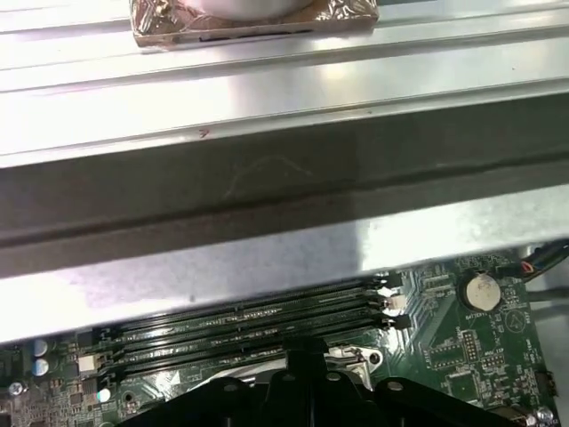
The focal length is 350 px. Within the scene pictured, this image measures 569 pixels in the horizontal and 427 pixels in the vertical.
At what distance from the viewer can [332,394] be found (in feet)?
0.334

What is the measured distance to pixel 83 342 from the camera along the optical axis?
0.161 meters

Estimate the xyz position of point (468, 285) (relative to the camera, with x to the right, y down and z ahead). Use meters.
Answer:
(0.102, 0.037, 0.194)

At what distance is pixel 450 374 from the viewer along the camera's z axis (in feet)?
0.629

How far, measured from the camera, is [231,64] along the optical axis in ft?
0.746

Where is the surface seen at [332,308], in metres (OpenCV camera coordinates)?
(0.026, 0.049, 0.189)

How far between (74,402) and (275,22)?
0.245 metres

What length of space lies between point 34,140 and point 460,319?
267mm

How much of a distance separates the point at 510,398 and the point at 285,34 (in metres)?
0.259

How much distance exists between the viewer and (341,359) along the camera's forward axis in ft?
0.605

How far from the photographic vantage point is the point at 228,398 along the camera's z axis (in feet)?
0.326

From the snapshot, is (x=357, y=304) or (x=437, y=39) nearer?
(x=357, y=304)

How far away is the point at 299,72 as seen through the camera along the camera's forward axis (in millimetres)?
230

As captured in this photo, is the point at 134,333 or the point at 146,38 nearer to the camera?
the point at 134,333

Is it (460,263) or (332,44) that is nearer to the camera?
(460,263)

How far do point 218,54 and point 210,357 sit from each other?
7.26 inches

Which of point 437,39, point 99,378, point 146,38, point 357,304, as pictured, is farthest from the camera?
point 437,39

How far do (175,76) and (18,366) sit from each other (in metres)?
0.182

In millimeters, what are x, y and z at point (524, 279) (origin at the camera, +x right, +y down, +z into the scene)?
(140, 36, 203)

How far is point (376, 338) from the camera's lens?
19.1cm

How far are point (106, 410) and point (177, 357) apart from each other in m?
0.043

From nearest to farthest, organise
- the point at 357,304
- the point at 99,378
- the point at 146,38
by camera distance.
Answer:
the point at 99,378, the point at 357,304, the point at 146,38

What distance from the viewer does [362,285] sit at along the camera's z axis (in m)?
0.188
